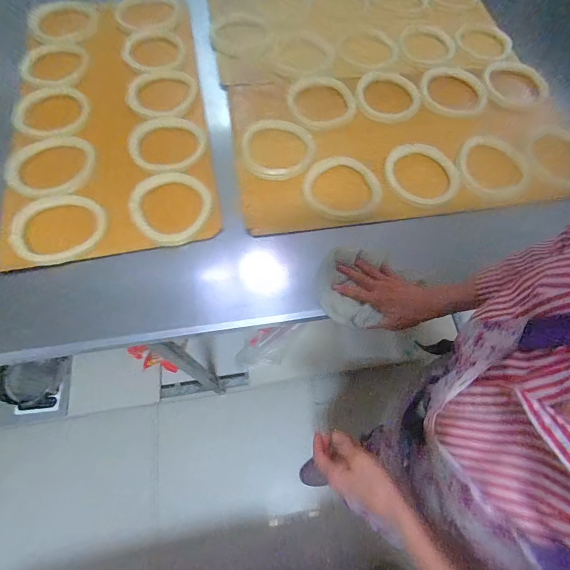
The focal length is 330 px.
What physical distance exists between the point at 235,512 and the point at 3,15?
184.9cm

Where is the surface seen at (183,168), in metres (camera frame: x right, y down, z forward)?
(-0.206, -0.237, 0.697)

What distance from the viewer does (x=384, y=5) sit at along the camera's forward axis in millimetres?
1007

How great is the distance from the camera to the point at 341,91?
84.9 centimetres

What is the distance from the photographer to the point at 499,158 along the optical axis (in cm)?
77.7

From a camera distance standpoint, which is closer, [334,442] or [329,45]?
[334,442]

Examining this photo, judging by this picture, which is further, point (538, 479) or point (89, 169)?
point (89, 169)

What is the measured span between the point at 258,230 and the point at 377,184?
10.88 inches

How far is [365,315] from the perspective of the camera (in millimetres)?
545

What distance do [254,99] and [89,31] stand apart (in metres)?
0.537

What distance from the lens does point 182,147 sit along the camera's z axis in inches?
31.40

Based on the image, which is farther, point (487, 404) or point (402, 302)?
point (402, 302)

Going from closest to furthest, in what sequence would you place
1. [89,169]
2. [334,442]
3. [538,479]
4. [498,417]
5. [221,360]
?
[538,479]
[498,417]
[334,442]
[89,169]
[221,360]

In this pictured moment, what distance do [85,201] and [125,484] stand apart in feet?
4.777

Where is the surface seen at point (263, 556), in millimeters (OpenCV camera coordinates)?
(-75, 966, 1144)

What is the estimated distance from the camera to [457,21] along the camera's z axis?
108.8cm

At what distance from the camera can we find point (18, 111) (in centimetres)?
80.5

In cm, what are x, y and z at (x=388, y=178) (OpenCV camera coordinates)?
(22.5, -22.7, 70.6)

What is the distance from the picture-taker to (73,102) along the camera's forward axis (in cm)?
85.3

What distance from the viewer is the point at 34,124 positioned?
2.587ft

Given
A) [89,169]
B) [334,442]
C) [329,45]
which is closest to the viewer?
[334,442]

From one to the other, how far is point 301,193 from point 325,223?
0.274 feet

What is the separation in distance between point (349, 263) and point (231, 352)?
72.3 cm
